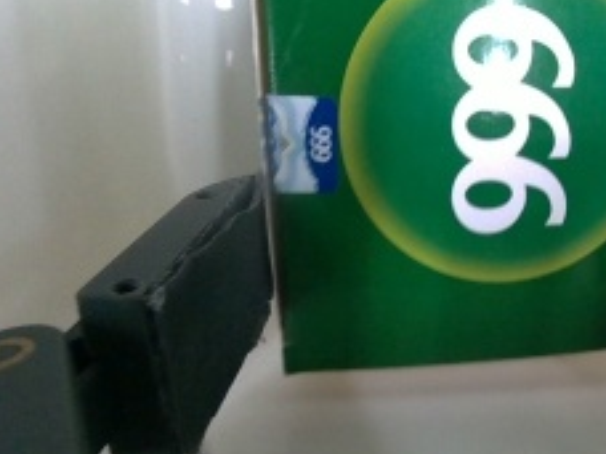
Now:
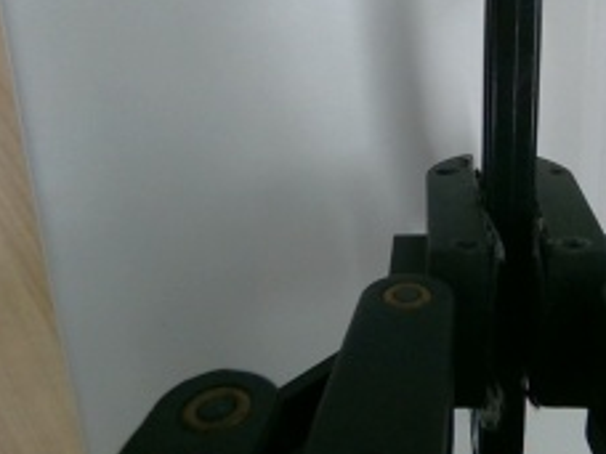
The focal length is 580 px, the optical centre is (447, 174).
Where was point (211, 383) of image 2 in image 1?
on the gripper
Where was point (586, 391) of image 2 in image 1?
on the gripper
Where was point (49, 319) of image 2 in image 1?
out of view
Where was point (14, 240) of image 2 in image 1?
out of view
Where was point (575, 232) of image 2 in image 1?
on the gripper
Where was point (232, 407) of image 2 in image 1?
on the gripper
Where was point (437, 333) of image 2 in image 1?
on the gripper
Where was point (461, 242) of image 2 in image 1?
on the gripper
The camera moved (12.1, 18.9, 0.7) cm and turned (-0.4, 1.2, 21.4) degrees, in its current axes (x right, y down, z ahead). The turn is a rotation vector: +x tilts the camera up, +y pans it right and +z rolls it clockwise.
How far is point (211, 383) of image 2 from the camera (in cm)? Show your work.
Same point in image 1: it moves with the camera, so can't triangulate
Estimated depth ≈ 6.0 cm
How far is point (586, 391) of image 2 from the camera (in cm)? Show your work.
Same point in image 1: it moves with the camera, so can't triangulate
Estimated depth ≈ 8.1 cm
